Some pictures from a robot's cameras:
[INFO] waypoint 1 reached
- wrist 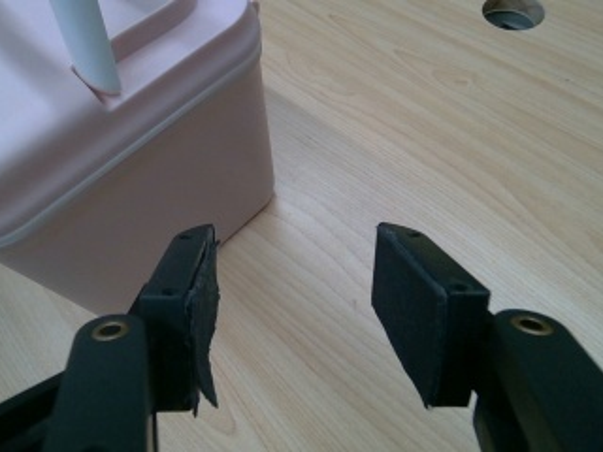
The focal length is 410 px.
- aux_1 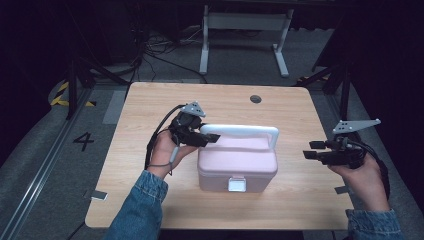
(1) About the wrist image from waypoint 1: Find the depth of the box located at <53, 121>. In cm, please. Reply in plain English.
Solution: The box located at <53, 121> sits 13 cm from the camera.
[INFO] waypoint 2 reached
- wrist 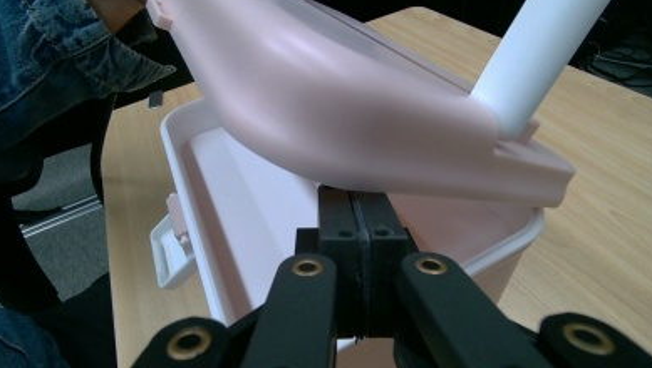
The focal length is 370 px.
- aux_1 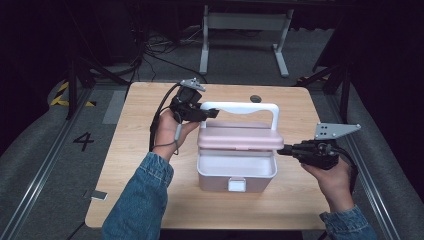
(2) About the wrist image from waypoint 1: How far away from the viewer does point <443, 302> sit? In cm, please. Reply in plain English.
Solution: The picture puts point <443, 302> at a depth of 7 cm.
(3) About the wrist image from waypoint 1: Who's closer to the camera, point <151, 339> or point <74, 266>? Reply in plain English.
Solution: Checking point <151, 339> against point <74, 266>, the one with less depth is point <151, 339>.
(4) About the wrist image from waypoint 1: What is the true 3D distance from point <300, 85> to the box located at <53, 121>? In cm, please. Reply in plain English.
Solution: From point <300, 85> to the box located at <53, 121> it is 24 cm.
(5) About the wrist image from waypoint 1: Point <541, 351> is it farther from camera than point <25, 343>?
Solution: No
